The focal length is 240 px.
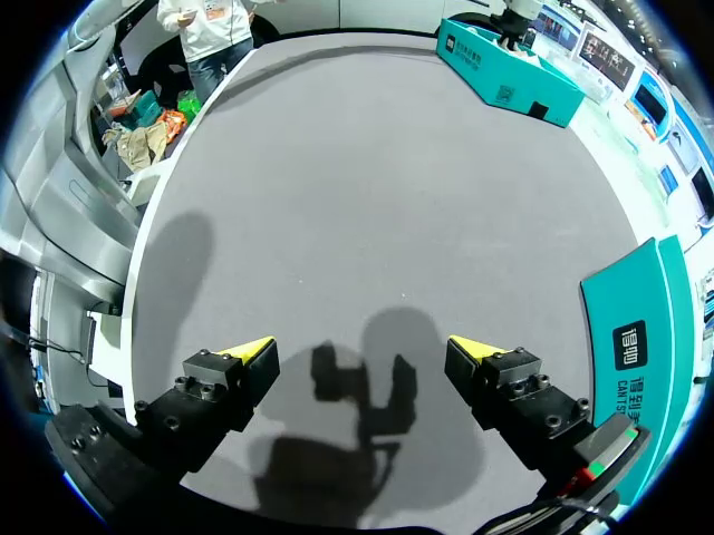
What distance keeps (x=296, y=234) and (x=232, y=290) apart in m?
0.091

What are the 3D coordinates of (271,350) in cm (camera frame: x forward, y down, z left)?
(9.9, 4.4, 4.2)

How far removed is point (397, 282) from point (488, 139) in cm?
30.1

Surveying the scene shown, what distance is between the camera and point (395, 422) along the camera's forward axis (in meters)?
0.171

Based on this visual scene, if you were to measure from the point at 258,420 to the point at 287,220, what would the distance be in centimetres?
21.4

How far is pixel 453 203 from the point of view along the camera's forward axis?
26.4 centimetres

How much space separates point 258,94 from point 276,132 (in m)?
0.190

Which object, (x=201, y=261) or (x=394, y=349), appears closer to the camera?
(x=394, y=349)

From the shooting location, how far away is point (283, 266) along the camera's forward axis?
230 millimetres

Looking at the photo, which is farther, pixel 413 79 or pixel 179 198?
pixel 413 79

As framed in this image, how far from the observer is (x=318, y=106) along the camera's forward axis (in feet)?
1.150

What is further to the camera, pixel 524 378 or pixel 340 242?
pixel 340 242

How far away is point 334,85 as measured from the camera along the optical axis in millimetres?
387

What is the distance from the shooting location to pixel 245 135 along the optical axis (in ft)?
1.059

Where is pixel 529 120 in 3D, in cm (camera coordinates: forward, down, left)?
(37.5, -31.2, -38.5)

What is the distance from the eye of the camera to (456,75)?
0.444 meters

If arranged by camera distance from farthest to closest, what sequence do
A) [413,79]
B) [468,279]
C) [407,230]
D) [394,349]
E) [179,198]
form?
[413,79], [179,198], [407,230], [468,279], [394,349]

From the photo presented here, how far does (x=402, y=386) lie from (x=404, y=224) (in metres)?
0.164

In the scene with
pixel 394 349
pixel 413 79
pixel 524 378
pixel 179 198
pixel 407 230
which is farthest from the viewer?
pixel 413 79

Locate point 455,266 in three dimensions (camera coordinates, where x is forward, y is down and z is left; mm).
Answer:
(231, 11, -97)

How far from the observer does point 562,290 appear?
0.218m

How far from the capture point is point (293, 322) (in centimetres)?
20.8

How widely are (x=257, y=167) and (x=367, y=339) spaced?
0.857 feet
